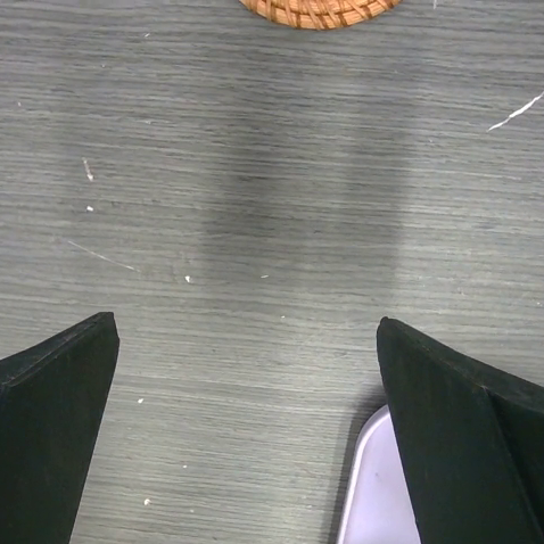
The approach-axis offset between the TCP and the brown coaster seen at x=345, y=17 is 10.6 cm.
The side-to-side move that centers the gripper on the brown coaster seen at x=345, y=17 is 3.8 cm right.
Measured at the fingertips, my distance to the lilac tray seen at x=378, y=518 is 16.2 cm.
